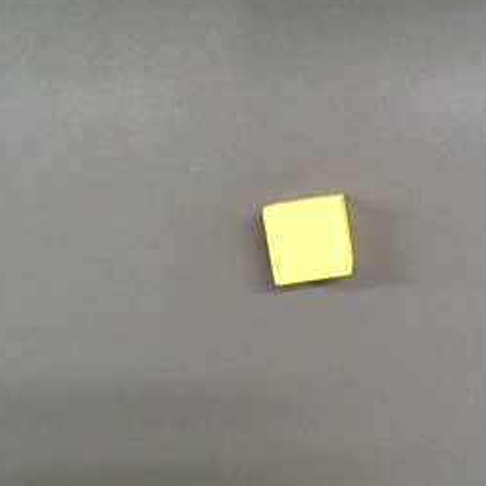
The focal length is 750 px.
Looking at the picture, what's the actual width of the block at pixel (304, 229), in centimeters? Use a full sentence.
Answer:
Edge to edge, the block at pixel (304, 229) spans 4.9 cm.
